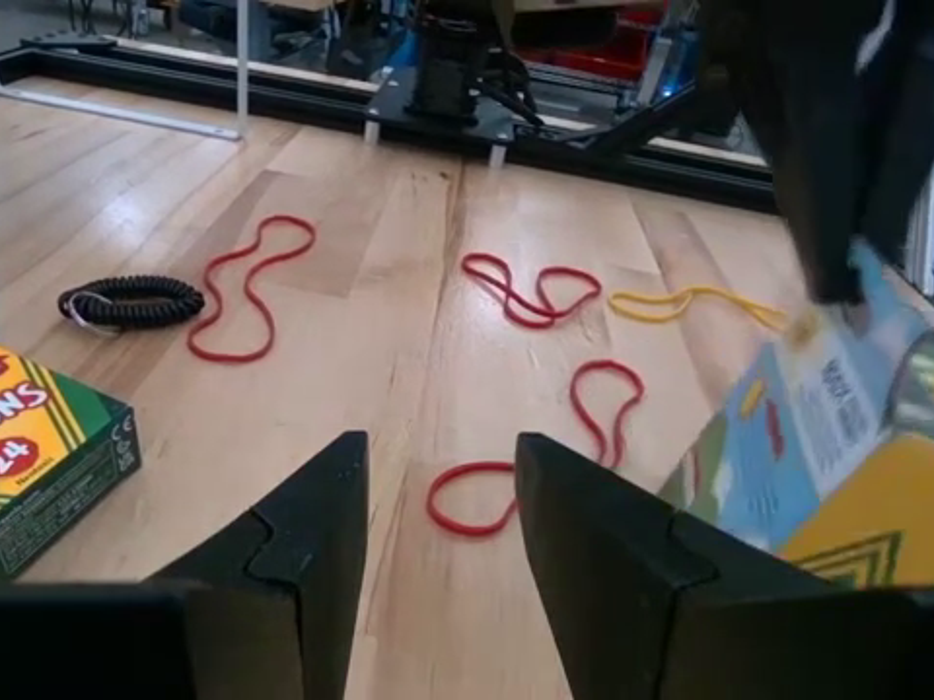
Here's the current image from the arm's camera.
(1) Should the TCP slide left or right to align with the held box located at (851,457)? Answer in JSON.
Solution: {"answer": "right"}
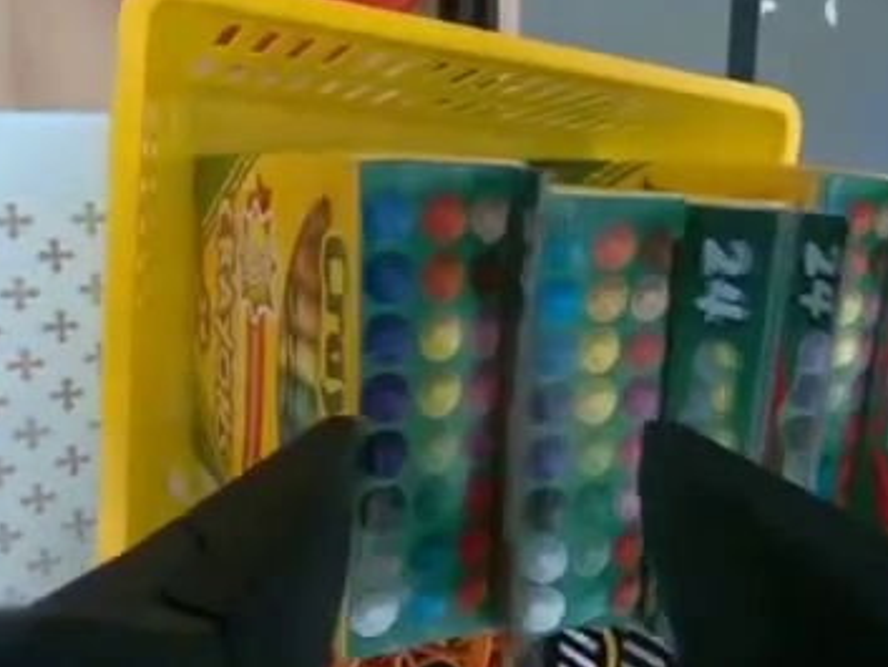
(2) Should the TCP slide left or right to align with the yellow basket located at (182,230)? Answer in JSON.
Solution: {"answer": "left"}
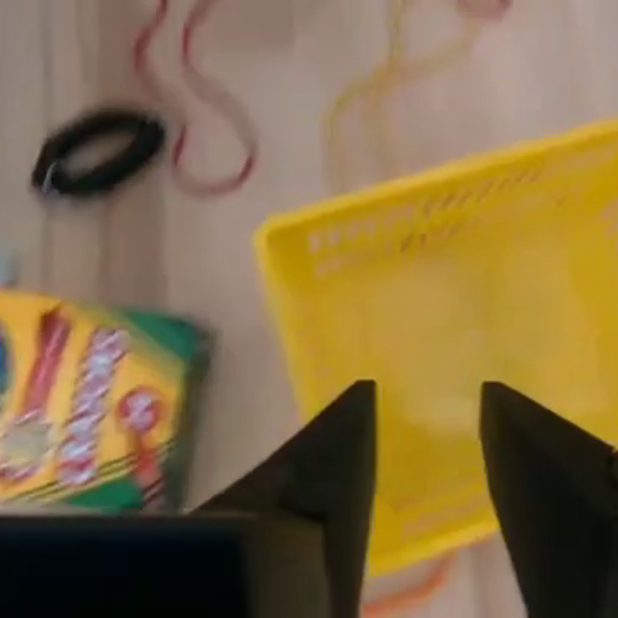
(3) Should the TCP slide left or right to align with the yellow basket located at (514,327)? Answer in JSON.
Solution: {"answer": "right"}
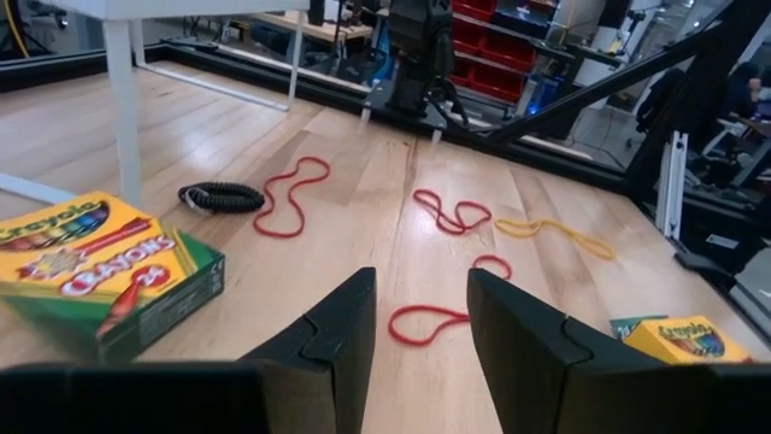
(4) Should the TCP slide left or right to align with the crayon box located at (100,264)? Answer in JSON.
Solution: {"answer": "left"}
